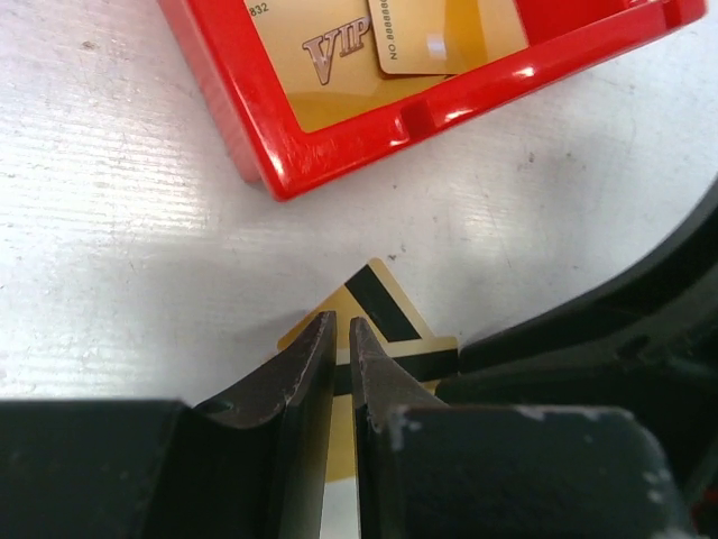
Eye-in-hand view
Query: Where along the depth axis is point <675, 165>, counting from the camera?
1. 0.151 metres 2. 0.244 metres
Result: 2
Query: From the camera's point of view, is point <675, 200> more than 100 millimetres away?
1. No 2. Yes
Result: 2
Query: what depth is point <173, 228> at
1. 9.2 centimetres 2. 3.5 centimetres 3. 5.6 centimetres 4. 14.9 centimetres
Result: 4
